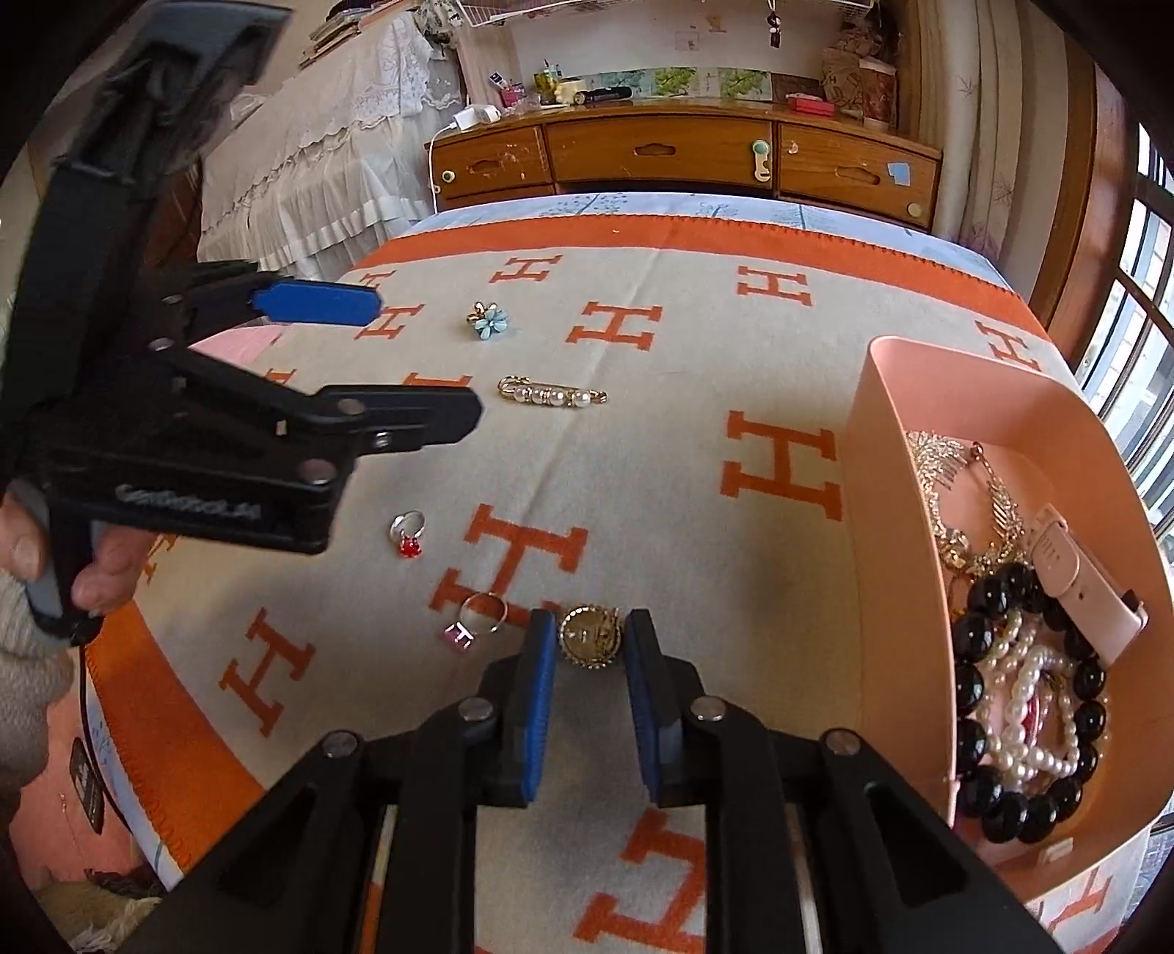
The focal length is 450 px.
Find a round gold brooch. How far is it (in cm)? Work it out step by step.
Pixel: (588, 635)
Endpoints: (590, 604), (590, 668)
Size in the image = 668 - 604 = 64 px
True size ≈ 1.9 cm
Depth = focal length · true size / size in the image = 450 · 1.9 / 64 = 13.4 cm
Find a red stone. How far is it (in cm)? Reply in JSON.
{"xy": [409, 530], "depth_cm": 16.7}
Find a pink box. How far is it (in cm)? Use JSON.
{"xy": [890, 559], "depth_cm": 10.3}
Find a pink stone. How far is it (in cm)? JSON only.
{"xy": [474, 618], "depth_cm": 14.2}
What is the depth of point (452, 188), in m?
0.907
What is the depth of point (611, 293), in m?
0.249
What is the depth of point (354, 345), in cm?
27.6
